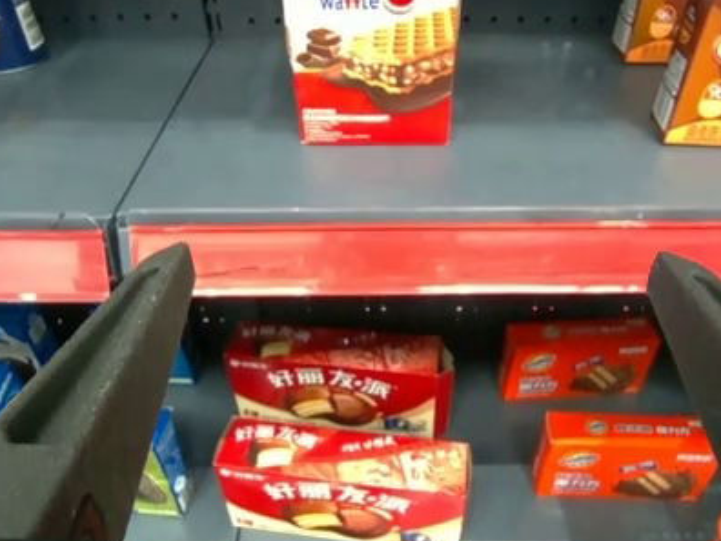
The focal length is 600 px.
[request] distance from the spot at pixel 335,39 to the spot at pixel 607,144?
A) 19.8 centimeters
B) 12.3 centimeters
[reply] A)
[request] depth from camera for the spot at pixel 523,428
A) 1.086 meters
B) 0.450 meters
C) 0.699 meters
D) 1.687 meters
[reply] C)
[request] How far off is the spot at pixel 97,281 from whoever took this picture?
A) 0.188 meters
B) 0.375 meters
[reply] B)
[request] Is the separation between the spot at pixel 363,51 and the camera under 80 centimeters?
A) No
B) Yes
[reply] B)
